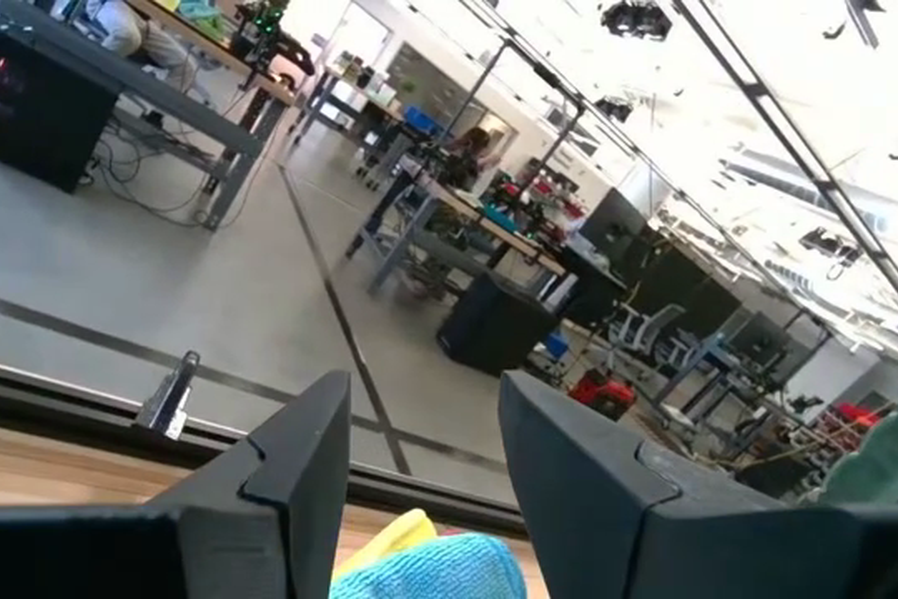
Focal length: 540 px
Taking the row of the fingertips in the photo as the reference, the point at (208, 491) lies below it.
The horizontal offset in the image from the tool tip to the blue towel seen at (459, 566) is 2.2 cm right.
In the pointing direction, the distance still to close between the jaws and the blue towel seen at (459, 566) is 8.1 cm.
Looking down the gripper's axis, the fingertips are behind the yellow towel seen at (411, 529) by 9.8 cm.
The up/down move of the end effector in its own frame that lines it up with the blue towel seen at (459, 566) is 12.8 cm down.
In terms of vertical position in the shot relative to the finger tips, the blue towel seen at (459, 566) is further down.
